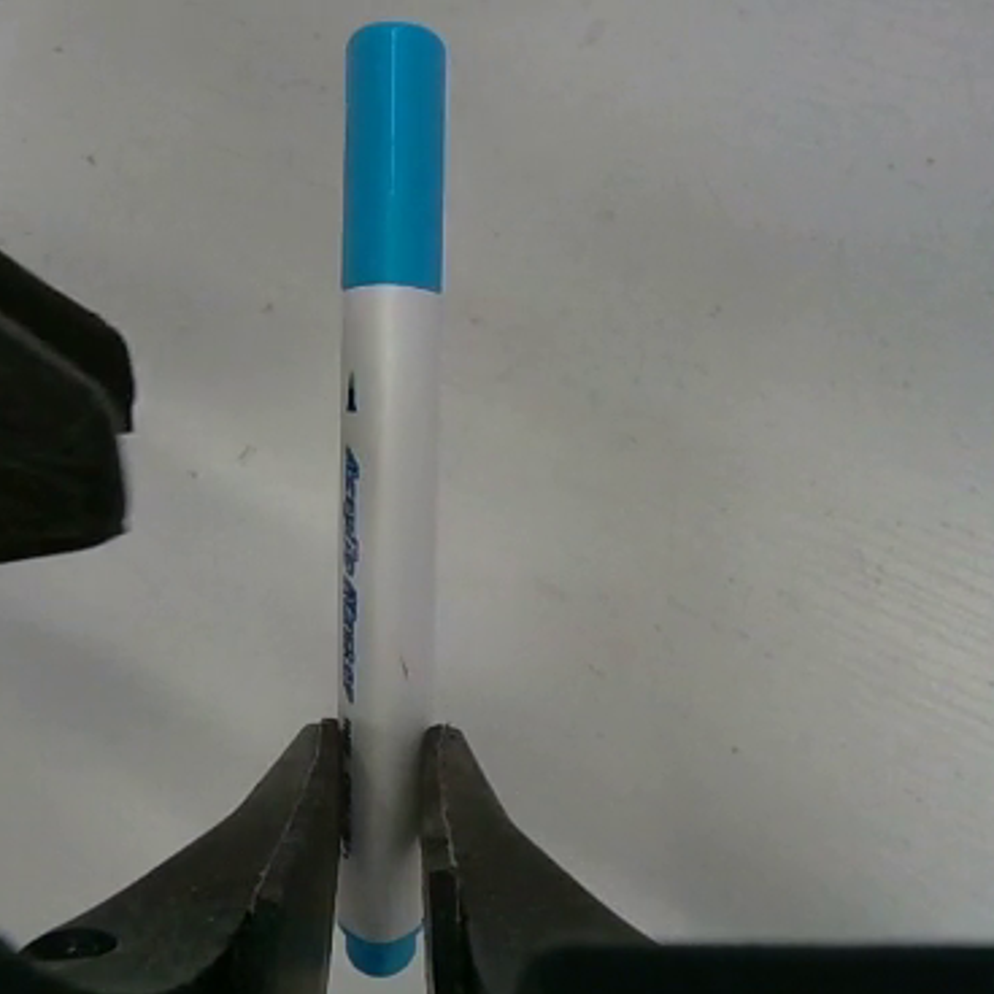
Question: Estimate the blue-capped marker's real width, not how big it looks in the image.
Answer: Just about 1.2cm.

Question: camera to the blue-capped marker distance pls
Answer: Roughly 12.5cm.

